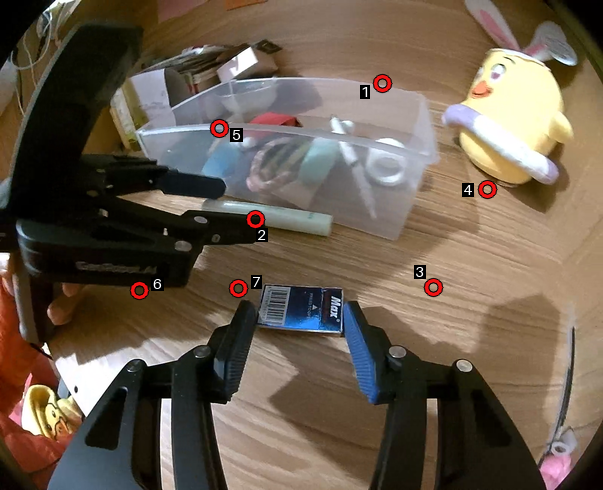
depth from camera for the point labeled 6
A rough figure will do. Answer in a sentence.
It's roughly 153 millimetres from the lens.
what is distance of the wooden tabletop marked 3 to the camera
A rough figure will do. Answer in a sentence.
The depth is 136 millimetres.
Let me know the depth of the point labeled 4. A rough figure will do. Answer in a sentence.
It's 194 millimetres away.
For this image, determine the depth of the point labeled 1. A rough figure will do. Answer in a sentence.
I'd estimate 276 millimetres.
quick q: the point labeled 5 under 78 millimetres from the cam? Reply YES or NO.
NO
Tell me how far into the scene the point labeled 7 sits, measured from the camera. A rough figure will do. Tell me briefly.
Roughly 149 millimetres.
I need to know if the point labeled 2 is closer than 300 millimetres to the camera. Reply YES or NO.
YES
